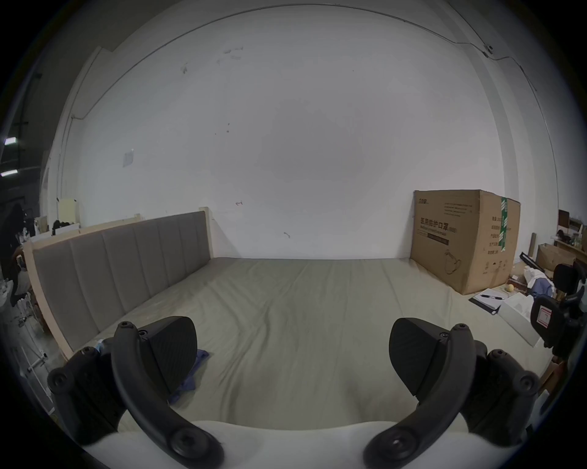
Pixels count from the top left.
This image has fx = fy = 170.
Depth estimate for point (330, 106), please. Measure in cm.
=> about 97.6 cm
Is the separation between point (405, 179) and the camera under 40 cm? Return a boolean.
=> false
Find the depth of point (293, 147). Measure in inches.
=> about 42.0 in
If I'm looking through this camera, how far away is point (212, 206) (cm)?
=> about 120.2 cm
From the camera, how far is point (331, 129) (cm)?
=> about 101.3 cm
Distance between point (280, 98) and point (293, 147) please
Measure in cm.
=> about 41.7 cm
